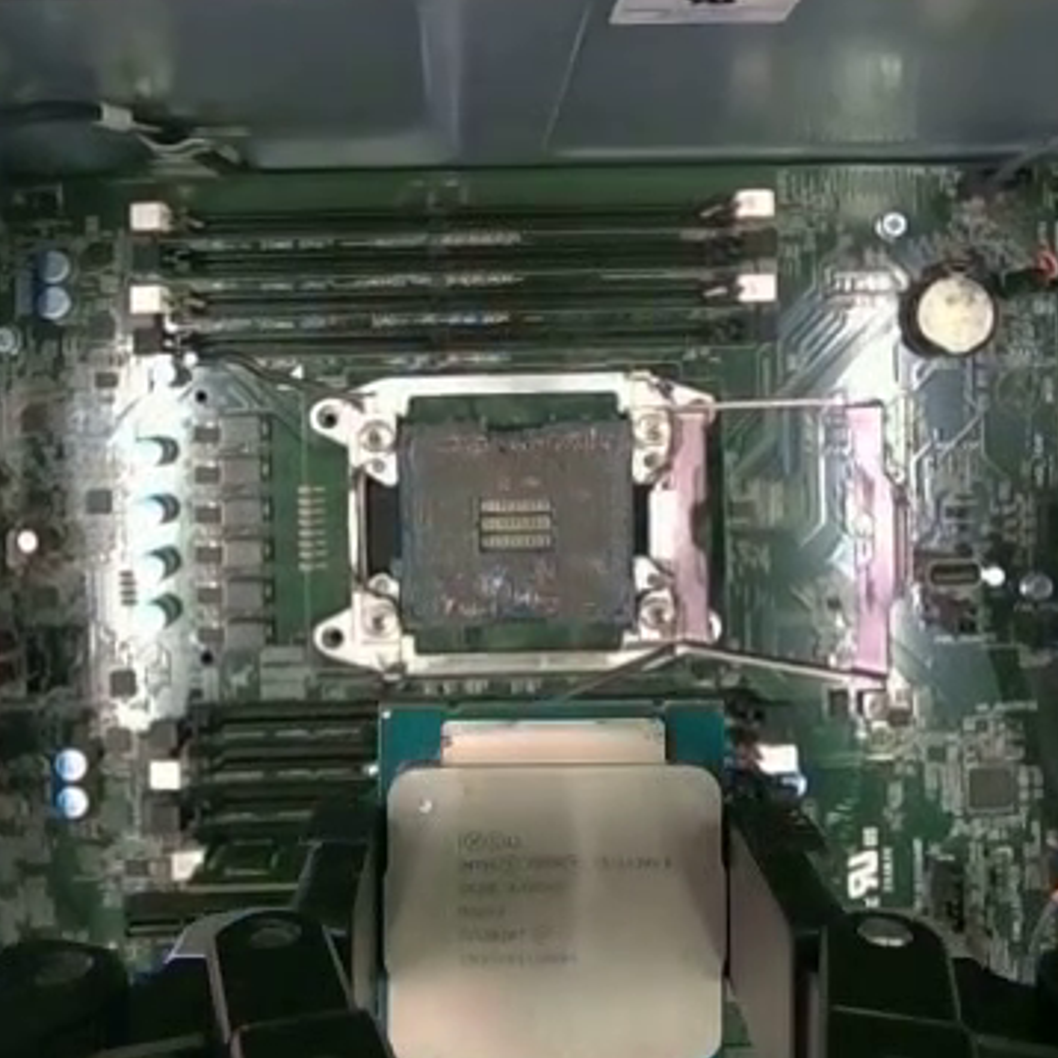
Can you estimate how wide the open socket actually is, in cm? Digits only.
9.0
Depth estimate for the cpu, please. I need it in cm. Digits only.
14.3
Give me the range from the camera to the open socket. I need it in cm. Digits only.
29.8
